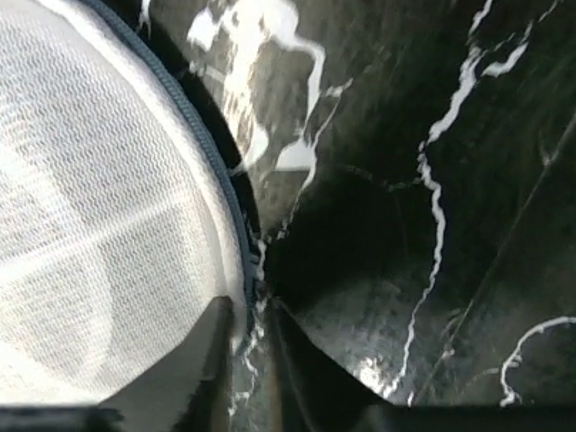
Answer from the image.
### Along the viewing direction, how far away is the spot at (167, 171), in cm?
13.2 cm

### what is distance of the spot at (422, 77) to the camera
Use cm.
11.3 cm

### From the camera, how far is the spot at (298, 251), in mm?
141 mm

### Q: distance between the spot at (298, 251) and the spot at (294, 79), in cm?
4.3 cm

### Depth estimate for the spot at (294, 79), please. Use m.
0.120 m

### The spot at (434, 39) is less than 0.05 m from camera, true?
No

